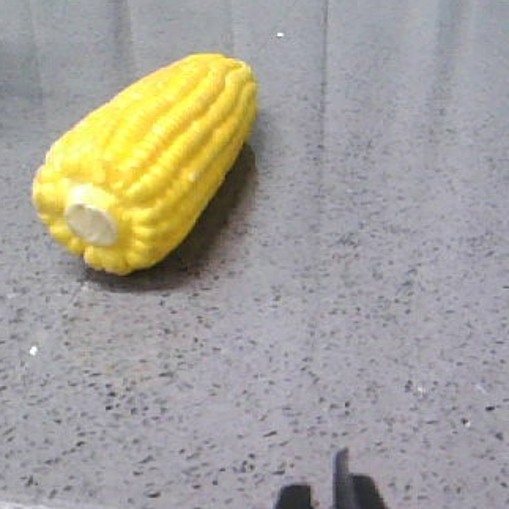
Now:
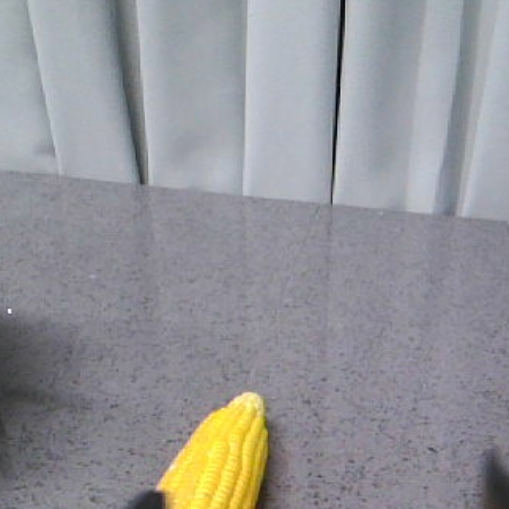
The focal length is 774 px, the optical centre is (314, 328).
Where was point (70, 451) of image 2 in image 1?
[24, 123]
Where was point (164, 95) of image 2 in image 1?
out of view
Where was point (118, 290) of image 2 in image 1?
[86, 24]
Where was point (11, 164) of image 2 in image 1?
out of view
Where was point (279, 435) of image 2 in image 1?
[271, 119]
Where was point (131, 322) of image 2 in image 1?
[100, 44]
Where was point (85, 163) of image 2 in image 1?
out of view
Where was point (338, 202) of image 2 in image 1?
out of view
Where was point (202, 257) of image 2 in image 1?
[182, 6]
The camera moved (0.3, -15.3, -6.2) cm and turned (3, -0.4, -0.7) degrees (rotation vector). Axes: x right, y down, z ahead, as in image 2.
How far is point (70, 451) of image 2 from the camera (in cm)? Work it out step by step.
In image 1: (24, 123)
Lens distortion: small
With the camera's turn undone = (24, 123) rotated by (-3, 0.4, 0.7) degrees = (36, 163)
Shift in y = 163 - 451 = -288 px
Pixels from centre = 163 - 328 = -165 px
Depth = (focal length * move down - pixels from centre * move ahead) / shift = (774 * (-15.3) - (-165) * (-6.2)) / (-288) = (-11842.2 - 1023) / (-288) = -12865.2 / (-288) = 44.7 cm
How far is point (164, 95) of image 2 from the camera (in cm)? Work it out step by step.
In image 1: out of view, so can't triangulate
Estimated depth: about 74.6 cm
